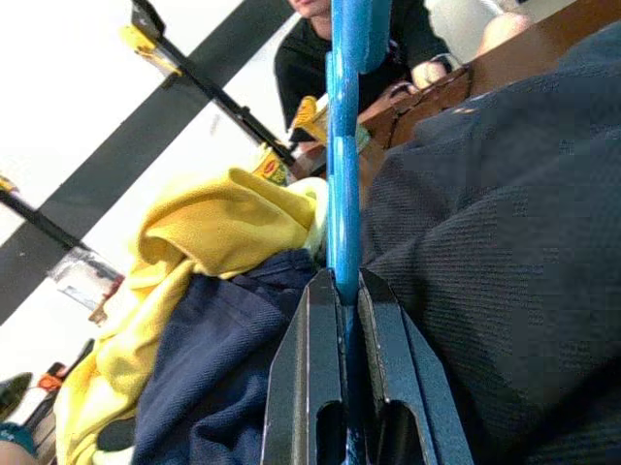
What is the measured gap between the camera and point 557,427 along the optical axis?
7.8 centimetres

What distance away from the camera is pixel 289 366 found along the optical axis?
75mm

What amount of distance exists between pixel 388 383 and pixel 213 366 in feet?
0.36

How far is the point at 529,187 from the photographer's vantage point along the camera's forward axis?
9.2 cm

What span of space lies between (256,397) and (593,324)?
0.12 m

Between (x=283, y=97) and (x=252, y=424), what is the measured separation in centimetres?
89.3

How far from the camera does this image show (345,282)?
0.10 m

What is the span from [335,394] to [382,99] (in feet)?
3.19

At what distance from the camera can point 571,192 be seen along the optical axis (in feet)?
0.28

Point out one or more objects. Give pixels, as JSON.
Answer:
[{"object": "blue hanger", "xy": [343, 145]}]

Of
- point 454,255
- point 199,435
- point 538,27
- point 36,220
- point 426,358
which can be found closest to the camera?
point 426,358

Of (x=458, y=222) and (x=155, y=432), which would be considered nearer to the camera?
(x=458, y=222)

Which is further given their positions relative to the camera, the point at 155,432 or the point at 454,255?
the point at 155,432

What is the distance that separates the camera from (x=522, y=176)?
96 millimetres

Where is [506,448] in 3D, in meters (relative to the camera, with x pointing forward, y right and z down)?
(0.083, 0.041, 0.046)

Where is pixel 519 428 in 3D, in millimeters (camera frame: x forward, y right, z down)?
(81, 43, 41)

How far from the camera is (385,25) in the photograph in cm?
11.5

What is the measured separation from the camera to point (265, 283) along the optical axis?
0.644ft
